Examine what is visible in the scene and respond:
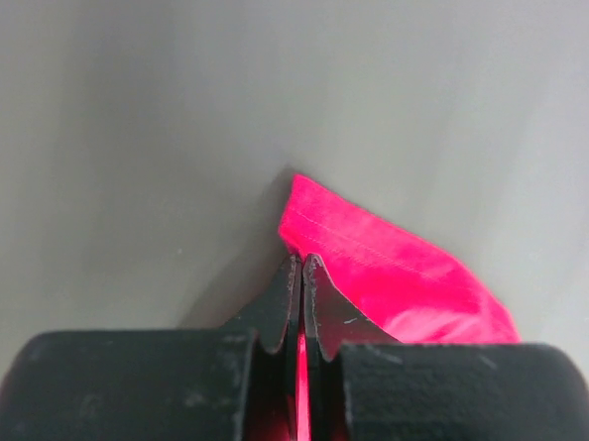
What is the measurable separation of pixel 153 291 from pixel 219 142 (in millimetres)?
63

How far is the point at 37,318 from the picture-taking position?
0.462 ft

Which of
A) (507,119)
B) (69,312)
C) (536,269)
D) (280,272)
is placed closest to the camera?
(280,272)

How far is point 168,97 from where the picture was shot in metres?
0.134

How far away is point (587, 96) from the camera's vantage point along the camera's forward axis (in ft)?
0.633

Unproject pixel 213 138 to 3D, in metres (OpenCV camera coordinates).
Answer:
(-0.030, -0.030, 0.143)

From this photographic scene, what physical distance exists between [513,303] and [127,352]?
0.762 feet

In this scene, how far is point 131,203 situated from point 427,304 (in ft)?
0.442

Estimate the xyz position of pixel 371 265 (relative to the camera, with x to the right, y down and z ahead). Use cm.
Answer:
(3.4, 2.0, 17.1)

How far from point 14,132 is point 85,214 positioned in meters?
0.033

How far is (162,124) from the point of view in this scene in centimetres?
13.6

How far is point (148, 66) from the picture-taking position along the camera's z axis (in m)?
0.130

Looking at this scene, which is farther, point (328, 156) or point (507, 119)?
point (507, 119)

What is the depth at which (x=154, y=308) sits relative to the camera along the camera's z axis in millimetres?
153

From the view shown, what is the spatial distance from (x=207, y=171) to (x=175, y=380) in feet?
0.393

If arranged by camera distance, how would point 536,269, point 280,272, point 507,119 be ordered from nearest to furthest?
point 280,272 < point 507,119 < point 536,269

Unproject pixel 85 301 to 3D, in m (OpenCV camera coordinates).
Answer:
(-0.078, 0.030, 0.144)

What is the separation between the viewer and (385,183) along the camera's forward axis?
0.557 feet

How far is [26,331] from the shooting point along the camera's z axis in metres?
0.141

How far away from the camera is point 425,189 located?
0.582 feet

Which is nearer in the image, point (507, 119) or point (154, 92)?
point (154, 92)

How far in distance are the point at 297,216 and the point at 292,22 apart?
73 mm

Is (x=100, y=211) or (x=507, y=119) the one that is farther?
(x=507, y=119)
